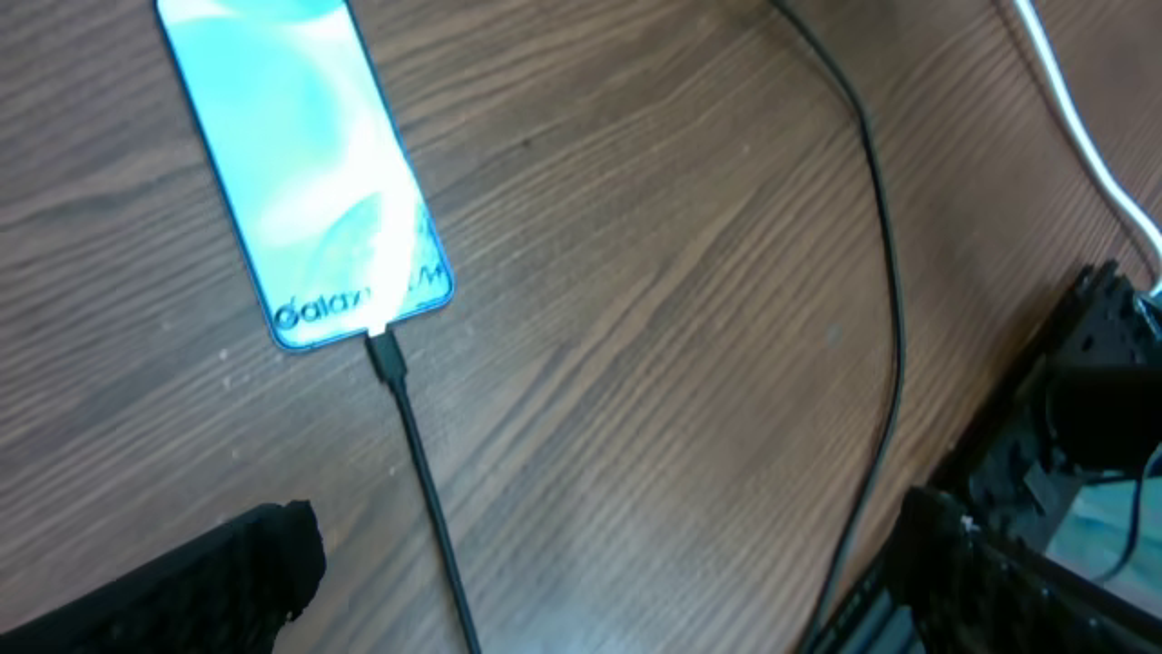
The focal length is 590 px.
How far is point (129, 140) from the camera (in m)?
0.23
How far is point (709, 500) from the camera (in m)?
0.30
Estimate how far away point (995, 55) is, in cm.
45.2
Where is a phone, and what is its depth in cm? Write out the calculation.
Position in the image: (316, 178)
Edges: (220, 182), (391, 121)
Apparent size = √((391 - 220)² + (182 - 121)²) = 182 px
Physical size ≈ 7.3 cm
Distance from the camera = focal length · physical size / apparent size = 590 · 7.3 / 182 = 23.7 cm
